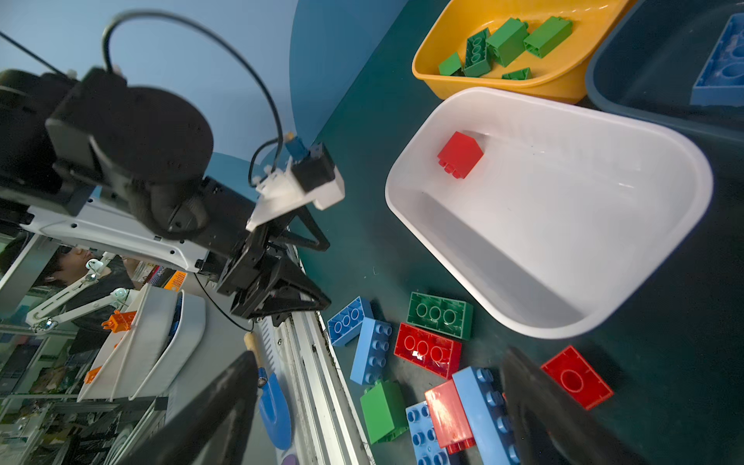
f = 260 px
Quick check: the long blue brick seen at x=370, y=357 wider than 7cm? Reply YES or NO. Answer: NO.
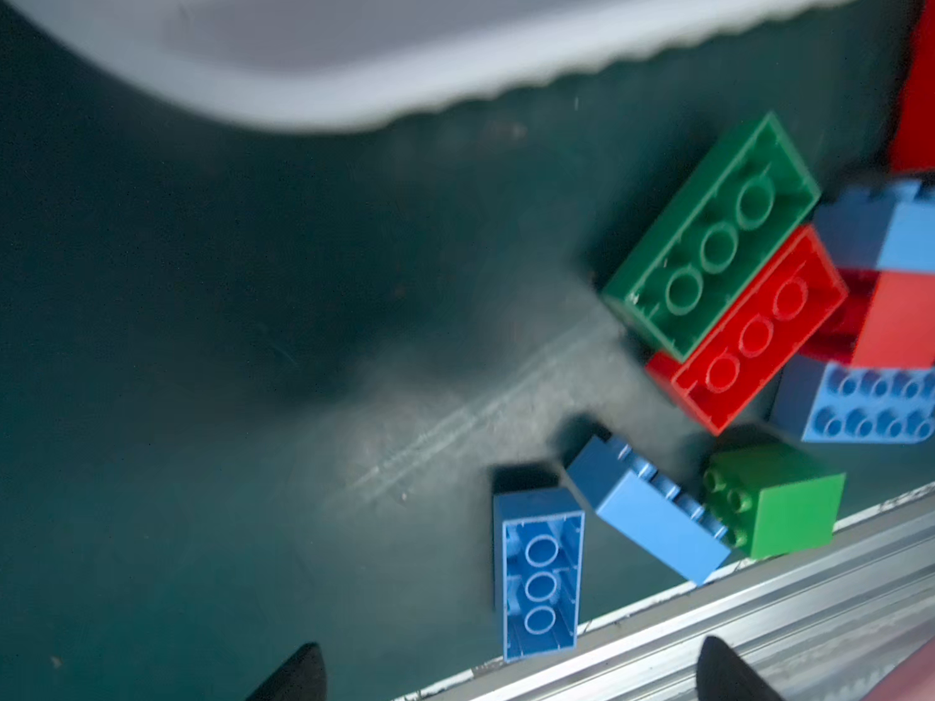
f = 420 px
Quick check: the green studded plastic brick seen at x=750, y=192 wider than 7.5cm? Reply YES or NO. Answer: NO.
